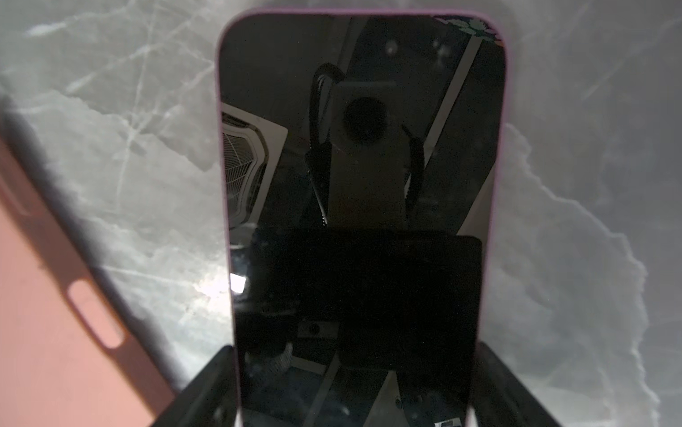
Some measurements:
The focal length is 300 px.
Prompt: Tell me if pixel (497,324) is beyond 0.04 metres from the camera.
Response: Yes

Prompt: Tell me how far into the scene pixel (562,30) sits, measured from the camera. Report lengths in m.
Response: 0.068 metres

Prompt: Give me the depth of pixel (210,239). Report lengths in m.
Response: 0.087 metres

